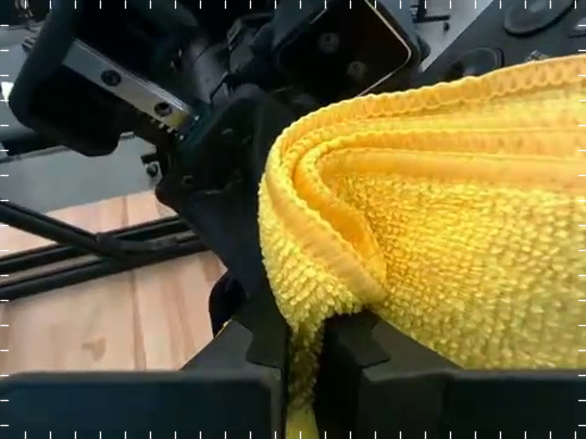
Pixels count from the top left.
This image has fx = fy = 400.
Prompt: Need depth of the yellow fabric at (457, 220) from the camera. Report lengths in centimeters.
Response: 8.9 centimeters.

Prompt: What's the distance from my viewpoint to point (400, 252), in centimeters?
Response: 9.0 centimeters.

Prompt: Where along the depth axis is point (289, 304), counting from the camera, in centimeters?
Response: 7.4 centimeters.

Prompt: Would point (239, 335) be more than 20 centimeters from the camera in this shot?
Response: No.

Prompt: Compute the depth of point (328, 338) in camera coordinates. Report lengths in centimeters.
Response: 7.3 centimeters.

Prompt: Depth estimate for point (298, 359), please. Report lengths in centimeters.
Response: 7.6 centimeters.

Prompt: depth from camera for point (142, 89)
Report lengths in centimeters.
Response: 12.9 centimeters.

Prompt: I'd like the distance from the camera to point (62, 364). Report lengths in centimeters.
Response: 41.8 centimeters.

